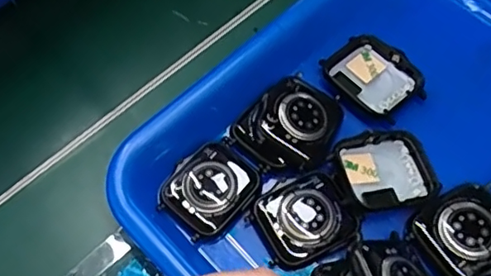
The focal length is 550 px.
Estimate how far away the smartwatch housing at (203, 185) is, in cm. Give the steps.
Endpoints: (238, 157), (179, 220)
True size ≈ 4.1 cm
Size in pixels = √((238 - 179)² + (220 - 157)²) = 86 px
Distance from the camera = focal length × true size / size in pixels = 550 × 4.1 / 86 = 26.2 cm
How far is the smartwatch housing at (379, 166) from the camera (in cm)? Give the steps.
Endpoints: (335, 172), (434, 172)
True size ≈ 4.6 cm
Size in pixels = 434 - 335 = 99 px
Distance from the camera = focal length × true size / size in pixels = 550 × 4.6 / 99 = 25.6 cm
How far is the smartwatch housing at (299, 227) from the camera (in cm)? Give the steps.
Endpoints: (262, 241), (341, 201)
True size ≈ 4.0 cm
Size in pixels = √((341 - 262)² + (241 - 201)²) = 89 px
Distance from the camera = focal length × true size / size in pixels = 550 × 4.0 / 89 = 24.7 cm
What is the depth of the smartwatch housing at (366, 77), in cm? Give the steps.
Endpoints: (320, 62), (425, 97)
True size ≈ 5.6 cm
Size in pixels = √((425 - 320)² + (97 - 62)²) = 111 px
Distance from the camera = focal length × true size / size in pixels = 550 × 5.6 / 111 = 27.7 cm
